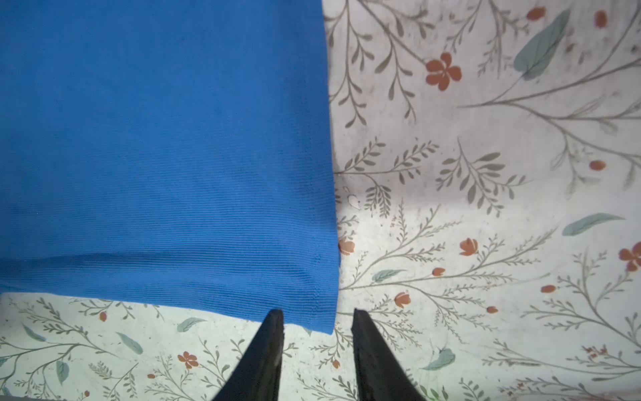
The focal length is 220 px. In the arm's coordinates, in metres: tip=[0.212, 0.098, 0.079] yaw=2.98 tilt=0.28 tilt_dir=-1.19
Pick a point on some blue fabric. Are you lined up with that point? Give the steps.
Blue fabric: pixel (168, 180)
Where the gripper would land: (329, 248)
Error right in the picture ~ -0.116 m
Error up in the picture ~ 0.045 m
Picture right, in the arm's axes = (cos(yaw), sin(yaw)) = (cos(2.98), sin(2.98)) = (-0.987, 0.161)
Picture up, in the arm's axes = (-sin(yaw), cos(yaw)) = (-0.161, -0.987)
Move = error right * picture right + error up * picture up = -0.116 * (-0.987, 0.161) + 0.045 * (-0.161, -0.987) = (0.107, -0.063) m
Goal = tip + move = (0.212, 0.098) + (0.107, -0.063) = (0.319, 0.035) m
Distance to move = sqrt(0.107**2 + (-0.063)**2) = 0.124 m
Lined up (within 0.02 m)? 0.124 >= 0.02, so no
